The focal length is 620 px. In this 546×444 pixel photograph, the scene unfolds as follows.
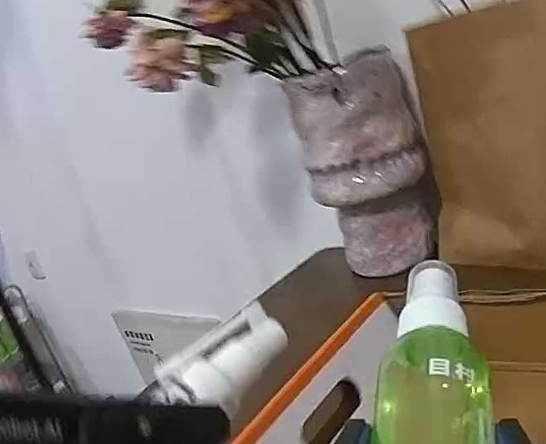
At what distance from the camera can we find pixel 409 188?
0.66m

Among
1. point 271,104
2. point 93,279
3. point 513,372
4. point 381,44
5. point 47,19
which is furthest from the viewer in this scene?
point 93,279

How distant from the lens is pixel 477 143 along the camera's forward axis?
592mm

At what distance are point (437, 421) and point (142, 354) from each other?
1.39 m

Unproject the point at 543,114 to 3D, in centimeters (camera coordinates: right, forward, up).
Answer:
(24.0, 52.3, 10.2)

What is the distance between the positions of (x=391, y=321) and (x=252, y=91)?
48.7cm

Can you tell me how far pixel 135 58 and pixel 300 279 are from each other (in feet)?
1.09

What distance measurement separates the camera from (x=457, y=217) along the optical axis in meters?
0.64

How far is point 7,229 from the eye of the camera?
1739 mm

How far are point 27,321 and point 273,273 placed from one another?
3.837 ft

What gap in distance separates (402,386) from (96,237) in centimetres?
129.6

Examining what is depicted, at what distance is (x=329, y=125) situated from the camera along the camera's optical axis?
63.1 centimetres

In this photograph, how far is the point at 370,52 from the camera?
2.094ft

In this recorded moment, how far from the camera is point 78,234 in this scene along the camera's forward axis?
4.654 ft

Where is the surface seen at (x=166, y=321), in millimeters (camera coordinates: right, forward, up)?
(-228, 1287, -202)

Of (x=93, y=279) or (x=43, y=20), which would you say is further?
(x=93, y=279)

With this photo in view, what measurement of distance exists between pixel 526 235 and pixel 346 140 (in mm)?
204

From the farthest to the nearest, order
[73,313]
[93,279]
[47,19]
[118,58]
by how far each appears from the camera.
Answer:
1. [73,313]
2. [93,279]
3. [47,19]
4. [118,58]

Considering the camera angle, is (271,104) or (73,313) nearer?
(271,104)

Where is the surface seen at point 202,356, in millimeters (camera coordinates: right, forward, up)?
(-29, 243, -52)

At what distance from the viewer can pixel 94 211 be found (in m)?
1.31

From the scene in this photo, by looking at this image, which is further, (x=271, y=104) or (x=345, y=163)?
(x=271, y=104)

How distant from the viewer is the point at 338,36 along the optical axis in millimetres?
726
